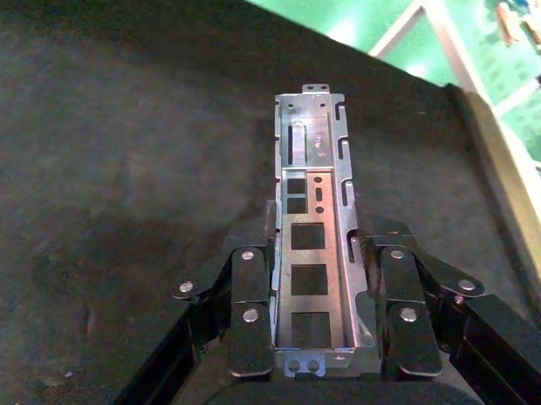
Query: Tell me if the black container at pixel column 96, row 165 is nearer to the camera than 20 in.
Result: Yes
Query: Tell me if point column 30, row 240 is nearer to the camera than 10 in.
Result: Yes
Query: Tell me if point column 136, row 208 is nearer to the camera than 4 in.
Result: No
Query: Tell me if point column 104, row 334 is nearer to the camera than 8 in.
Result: Yes
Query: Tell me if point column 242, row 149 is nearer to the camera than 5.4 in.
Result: No
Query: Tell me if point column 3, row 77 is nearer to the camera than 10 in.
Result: Yes
